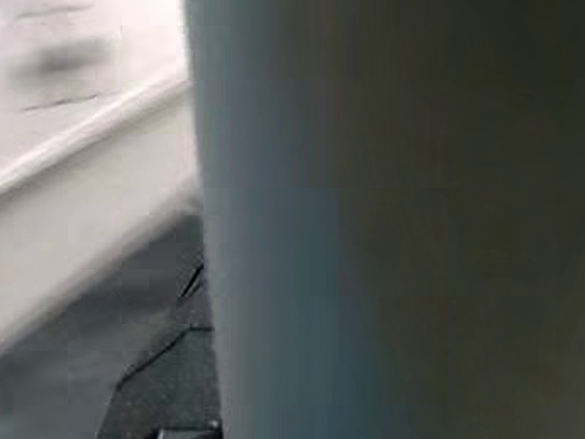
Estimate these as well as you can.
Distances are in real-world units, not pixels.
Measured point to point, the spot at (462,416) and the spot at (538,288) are 0.6 in apart.
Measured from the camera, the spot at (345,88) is 1.8 in away.
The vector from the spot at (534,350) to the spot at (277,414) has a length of 1.0 in.
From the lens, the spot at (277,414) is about 2.5 in away.
